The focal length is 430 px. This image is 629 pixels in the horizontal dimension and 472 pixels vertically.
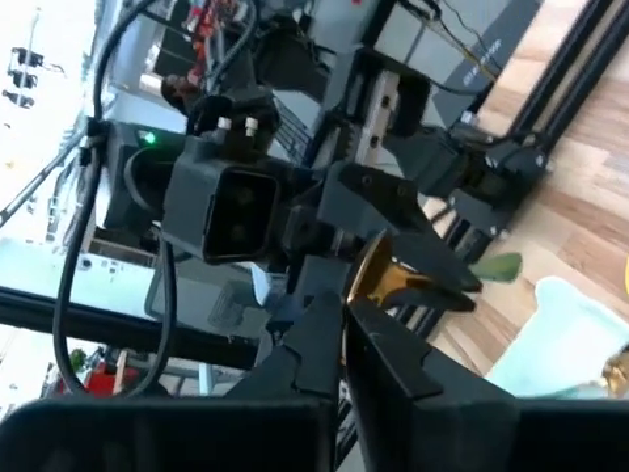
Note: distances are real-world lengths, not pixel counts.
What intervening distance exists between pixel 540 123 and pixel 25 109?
451.7 cm

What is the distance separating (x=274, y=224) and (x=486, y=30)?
1715 millimetres

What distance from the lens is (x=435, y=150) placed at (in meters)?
0.54

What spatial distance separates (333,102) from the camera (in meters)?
0.21

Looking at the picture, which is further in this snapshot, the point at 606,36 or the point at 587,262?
the point at 606,36

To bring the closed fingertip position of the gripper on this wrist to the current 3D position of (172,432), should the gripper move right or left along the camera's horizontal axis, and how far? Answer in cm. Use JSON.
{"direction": "left", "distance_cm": 2.0}

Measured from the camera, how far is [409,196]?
0.21m

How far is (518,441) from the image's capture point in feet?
0.12

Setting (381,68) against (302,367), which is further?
(381,68)

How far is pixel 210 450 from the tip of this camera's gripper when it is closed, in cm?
7.6

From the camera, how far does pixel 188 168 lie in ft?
0.66

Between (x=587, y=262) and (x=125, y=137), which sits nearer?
(x=125, y=137)

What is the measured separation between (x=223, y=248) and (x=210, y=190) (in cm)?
2.8

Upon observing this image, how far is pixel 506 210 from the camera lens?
1.934ft

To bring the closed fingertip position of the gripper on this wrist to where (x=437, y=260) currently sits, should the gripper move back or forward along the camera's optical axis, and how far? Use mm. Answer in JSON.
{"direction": "forward", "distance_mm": 66}

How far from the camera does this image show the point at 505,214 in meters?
0.59

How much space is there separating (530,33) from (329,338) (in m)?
0.75

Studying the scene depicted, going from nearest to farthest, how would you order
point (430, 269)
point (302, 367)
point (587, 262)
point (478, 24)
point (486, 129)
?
point (302, 367) → point (430, 269) → point (587, 262) → point (486, 129) → point (478, 24)

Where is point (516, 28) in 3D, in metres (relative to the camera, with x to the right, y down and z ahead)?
(0.688, -0.707, 1.454)

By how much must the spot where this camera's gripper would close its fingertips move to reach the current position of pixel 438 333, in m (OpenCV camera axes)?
(0.182, 0.131, 0.548)

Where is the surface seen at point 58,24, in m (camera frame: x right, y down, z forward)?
(-2.362, -1.950, 3.831)

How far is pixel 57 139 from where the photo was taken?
404.5 centimetres

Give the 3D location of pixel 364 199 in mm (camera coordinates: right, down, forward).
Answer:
(23, -16, 194)

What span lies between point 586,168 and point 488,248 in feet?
0.53

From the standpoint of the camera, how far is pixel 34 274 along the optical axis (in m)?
3.69

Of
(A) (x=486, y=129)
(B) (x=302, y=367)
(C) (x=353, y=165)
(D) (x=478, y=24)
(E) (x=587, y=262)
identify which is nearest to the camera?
(B) (x=302, y=367)

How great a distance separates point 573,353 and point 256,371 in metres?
0.50
